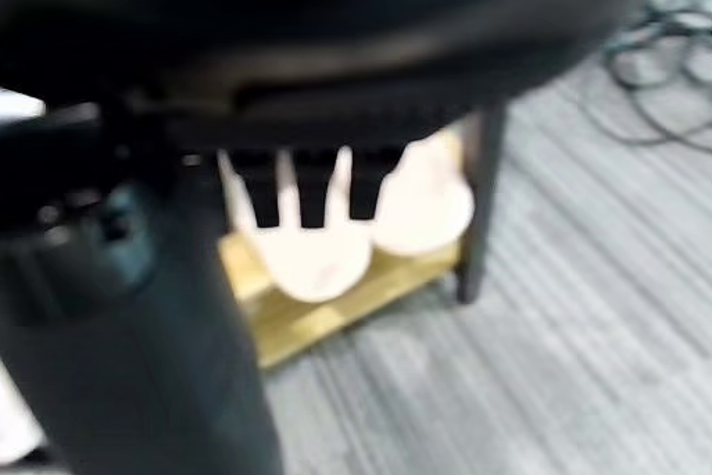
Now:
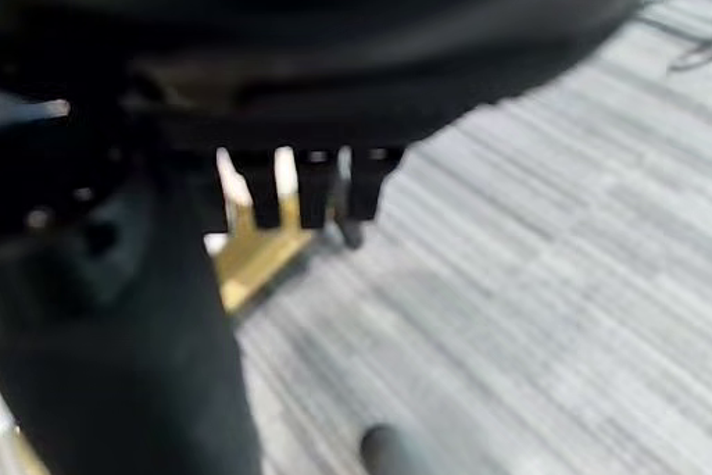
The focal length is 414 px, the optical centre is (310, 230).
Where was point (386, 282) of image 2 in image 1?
[493, 349]
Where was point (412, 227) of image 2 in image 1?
[535, 295]
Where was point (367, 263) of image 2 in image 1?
[476, 322]
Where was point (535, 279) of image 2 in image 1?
[675, 397]
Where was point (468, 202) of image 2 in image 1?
[610, 284]
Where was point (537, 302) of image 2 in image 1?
[672, 424]
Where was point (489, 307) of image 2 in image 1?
[610, 413]
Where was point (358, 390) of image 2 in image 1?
[435, 457]
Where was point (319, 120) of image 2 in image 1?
on the gripper
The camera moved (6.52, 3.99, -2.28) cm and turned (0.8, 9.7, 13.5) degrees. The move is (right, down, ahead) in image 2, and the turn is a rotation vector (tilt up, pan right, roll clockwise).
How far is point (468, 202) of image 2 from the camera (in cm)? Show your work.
In image 1: (610, 284)
Lens distortion: small
Without the rotation = (610, 284) rotated by (-0.8, -9.7, -13.5) degrees = (519, 227)
Parallax in x = 519 − 468 = 51 px
Pixels from centre = 519 − 310 = 209 px
Depth = (focal length × move right − pixels from centre × move ahead) / parallax = (414 × 6.52 − 209 × (-2.28)) / 51 = (2699.28 − (-476.52)) / 51 = 3175.8 / 51 = 62.3 cm
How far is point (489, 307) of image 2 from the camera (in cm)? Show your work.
In image 1: (610, 413)
Lens distortion: small
Without the rotation = (610, 413) rotated by (-0.8, -9.7, -13.5) degrees = (546, 340)
Parallax in x = 546 − 489 = 57 px
Pixels from centre = 546 − 310 = 236 px
Depth = (focal length × move right − pixels from centre × move ahead) / parallax = (414 × 6.52 − 236 × (-2.28)) / 57 = (2699.28 − (-538.08)) / 57 = 3237.36 / 57 = 56.8 cm
